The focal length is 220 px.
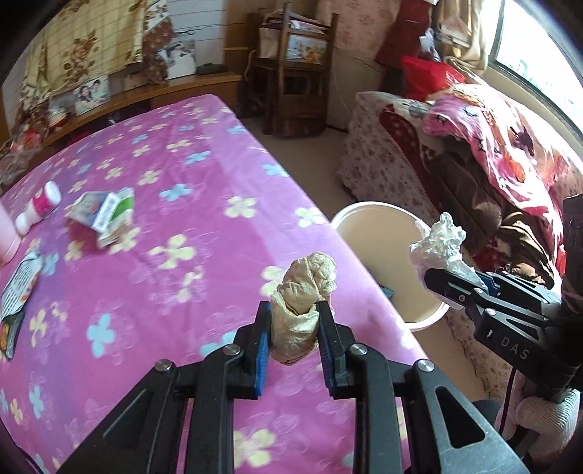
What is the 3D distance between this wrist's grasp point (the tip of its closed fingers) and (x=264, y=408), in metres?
0.085

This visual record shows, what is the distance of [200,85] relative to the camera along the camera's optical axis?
37.50 inches

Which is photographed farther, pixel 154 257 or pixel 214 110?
pixel 214 110

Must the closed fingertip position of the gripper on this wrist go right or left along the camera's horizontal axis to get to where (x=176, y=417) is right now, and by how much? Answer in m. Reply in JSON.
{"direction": "left", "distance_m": 0.035}

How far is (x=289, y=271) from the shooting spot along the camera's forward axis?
0.423 ft

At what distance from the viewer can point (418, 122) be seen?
0.520 meters

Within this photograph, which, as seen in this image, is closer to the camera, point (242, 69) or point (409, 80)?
point (409, 80)

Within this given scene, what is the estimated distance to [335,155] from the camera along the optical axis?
1236 mm

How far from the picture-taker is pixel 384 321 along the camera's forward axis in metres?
0.191

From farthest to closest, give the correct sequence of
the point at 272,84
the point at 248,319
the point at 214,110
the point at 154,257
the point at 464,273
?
the point at 272,84 > the point at 214,110 > the point at 154,257 > the point at 248,319 > the point at 464,273

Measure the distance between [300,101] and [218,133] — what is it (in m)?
1.025

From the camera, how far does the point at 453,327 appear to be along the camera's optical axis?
2.087ft

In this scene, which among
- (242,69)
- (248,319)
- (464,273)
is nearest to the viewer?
(464,273)

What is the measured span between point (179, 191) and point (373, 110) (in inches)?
28.11

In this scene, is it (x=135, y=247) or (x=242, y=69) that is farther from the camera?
(x=242, y=69)

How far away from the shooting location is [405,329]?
18.9cm

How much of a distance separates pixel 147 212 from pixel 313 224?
0.207 metres

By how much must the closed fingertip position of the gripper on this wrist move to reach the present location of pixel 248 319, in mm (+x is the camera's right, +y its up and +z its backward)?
(-35, -23, -48)

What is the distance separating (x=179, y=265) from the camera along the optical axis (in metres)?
0.199

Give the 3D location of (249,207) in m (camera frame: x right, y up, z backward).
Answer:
(-0.049, 0.051, -0.257)

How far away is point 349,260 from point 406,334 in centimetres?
9.7

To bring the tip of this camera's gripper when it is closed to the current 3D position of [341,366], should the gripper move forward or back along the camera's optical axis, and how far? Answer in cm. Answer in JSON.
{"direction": "back", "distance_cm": 6.1}

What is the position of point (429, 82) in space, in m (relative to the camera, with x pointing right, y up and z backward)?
(0.560, 0.679, -0.575)

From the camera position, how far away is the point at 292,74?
1038 mm

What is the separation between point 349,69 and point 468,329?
1.598m

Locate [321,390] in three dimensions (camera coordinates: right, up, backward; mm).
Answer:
(24, -109, -149)

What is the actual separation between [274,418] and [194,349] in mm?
83
